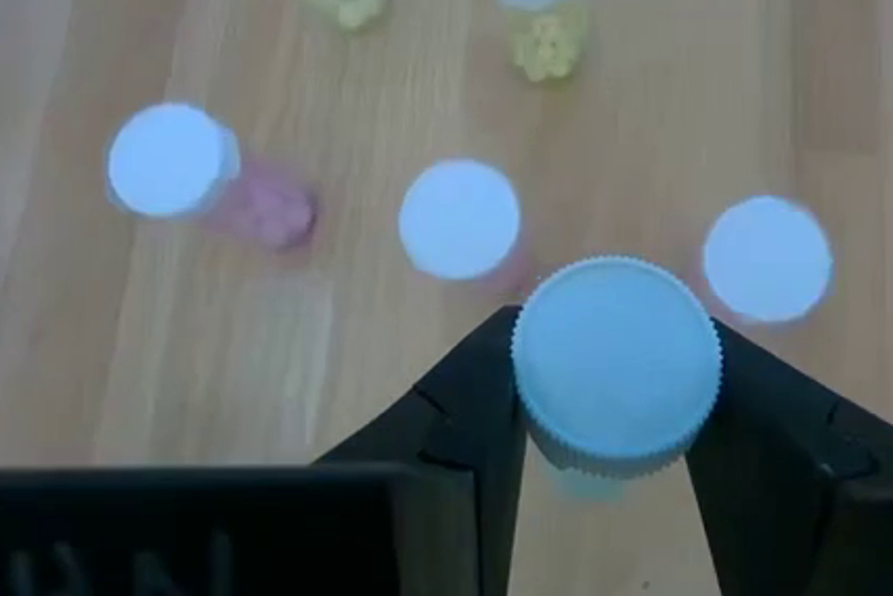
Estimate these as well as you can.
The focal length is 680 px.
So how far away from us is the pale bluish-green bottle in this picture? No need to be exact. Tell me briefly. The camera is separated from the pale bluish-green bottle by 9cm.
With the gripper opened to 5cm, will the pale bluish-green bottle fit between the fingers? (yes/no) Yes
